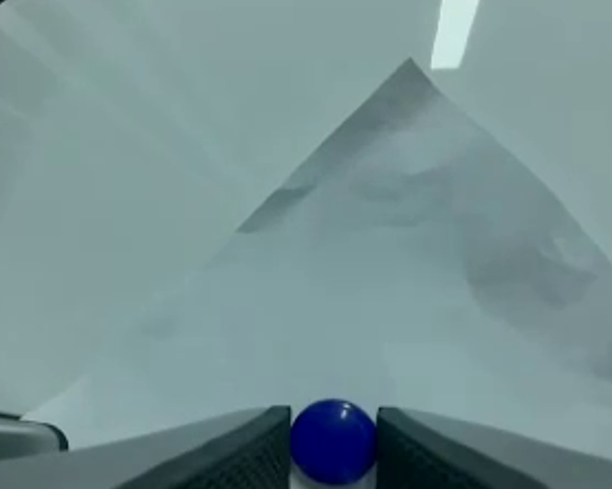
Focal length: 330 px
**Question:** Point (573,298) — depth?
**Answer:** 9.6 cm

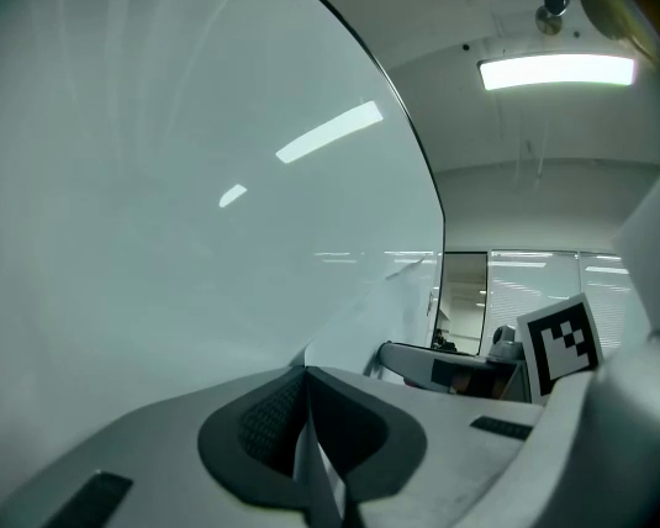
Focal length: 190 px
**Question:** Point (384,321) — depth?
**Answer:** 19.6 cm

